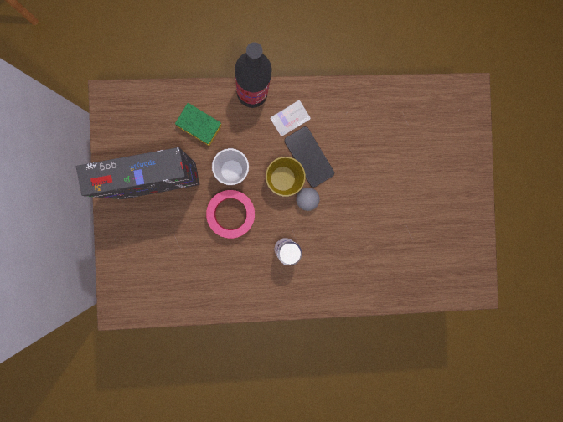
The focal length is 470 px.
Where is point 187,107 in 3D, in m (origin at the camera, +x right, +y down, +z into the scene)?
(-0.222, -0.244, 1.100)

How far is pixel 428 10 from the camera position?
1935 millimetres

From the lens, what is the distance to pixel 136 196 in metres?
1.11

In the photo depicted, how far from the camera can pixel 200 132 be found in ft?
3.62

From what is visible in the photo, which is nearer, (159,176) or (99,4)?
(159,176)

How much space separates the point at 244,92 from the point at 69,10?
1.22m

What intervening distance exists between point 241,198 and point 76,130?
64.5 cm

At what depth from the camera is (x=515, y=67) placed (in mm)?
1964

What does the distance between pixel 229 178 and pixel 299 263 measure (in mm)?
270

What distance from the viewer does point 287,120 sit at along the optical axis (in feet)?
3.77

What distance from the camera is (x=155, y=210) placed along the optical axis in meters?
1.13

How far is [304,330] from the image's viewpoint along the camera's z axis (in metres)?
1.90

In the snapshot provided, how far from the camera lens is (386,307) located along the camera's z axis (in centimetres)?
117.1

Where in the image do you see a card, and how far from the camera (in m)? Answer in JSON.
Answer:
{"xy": [290, 118], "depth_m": 1.151}

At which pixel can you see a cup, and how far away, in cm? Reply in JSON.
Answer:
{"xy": [230, 167], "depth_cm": 113.7}

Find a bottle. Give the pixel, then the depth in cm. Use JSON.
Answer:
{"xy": [253, 76], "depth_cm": 92.7}

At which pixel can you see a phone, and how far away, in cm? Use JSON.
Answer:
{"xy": [309, 156], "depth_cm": 114.7}

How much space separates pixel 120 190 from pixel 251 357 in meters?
1.20

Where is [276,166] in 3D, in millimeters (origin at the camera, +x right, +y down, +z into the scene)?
(-11, -108, 1122)

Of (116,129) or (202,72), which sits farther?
(202,72)

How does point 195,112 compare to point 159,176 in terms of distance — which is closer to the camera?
point 159,176
